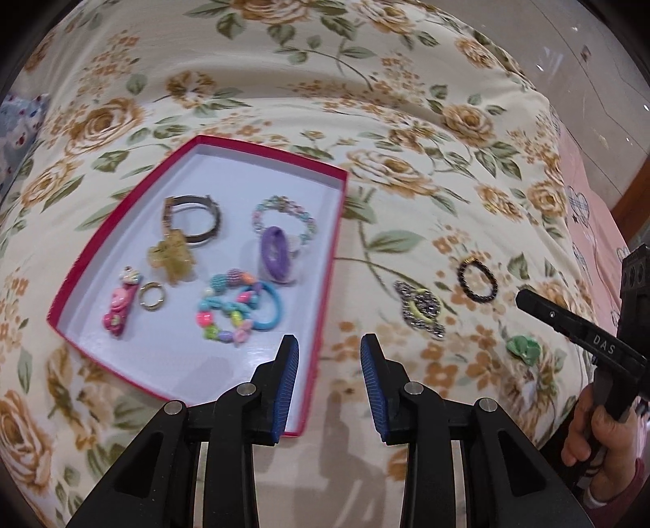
Looking at this photo, is the floral bedspread at column 406, row 102 farther from the camera than the red tray at column 323, row 293?
Answer: yes
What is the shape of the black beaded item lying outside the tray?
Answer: The black beaded item is shaped like a ring.
Let me know the depth of the spot at pixel column 480, row 362. (in inches) Reply in plain English.
Answer: Around 7.7in.
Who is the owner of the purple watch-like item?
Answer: The photo does not show who owns it, so I cannot tell.
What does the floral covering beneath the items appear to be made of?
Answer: The floral covering appears to be made of fabric.
